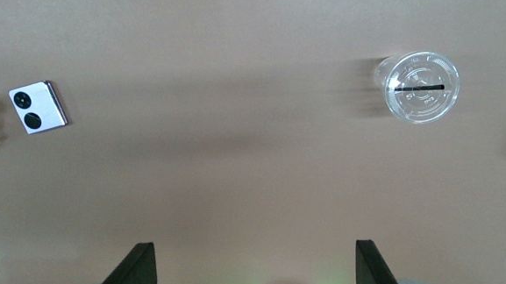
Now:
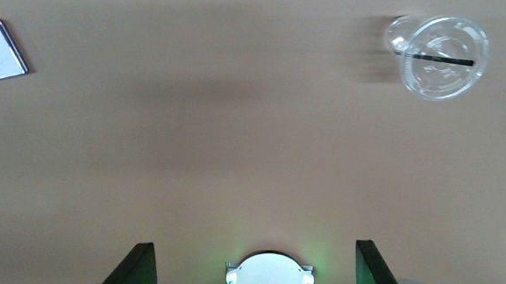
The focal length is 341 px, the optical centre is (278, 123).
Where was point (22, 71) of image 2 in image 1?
[62, 123]
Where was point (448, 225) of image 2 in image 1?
[459, 254]
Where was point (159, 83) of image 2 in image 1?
[179, 128]
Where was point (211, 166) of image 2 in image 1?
[226, 203]
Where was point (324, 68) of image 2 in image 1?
[323, 107]
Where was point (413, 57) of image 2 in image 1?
[395, 87]
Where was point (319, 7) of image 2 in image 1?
[315, 54]
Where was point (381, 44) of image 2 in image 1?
[372, 82]
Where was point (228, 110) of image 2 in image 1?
[240, 150]
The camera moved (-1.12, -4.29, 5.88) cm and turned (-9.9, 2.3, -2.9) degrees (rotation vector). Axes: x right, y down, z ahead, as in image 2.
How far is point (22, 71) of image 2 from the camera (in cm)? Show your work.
Same point in image 1: (62, 123)
Lens distortion: small
With the camera's turn undone = (62, 123) rotated by (9.9, -2.3, 2.9) degrees = (40, 51)
Parallax in y = 51 - 71 = -20 px
Pixels from centre = 51 - 123 = -72 px
Depth = (focal length × move down - pixels from centre × move ahead) / parallax = (341 × (-4.29) - (-72) × 5.88) / (-20) = (-1462.89 - (-423.36)) / (-20) = -1039.53 / (-20) = 52.0 cm
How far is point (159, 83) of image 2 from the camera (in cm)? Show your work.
Same point in image 1: (179, 128)
Lens distortion: small
With the camera's turn undone = (179, 128) rotated by (9.9, -2.3, 2.9) degrees = (164, 63)
Parallax in y = 63 - 83 = -20 px
Pixels from centre = 63 - 123 = -60 px
Depth = (focal length × move down - pixels from centre × move ahead) / parallax = (341 × (-4.29) - (-60) × 5.88) / (-20) = (-1462.89 - (-352.8)) / (-20) = -1110.09 / (-20) = 55.5 cm
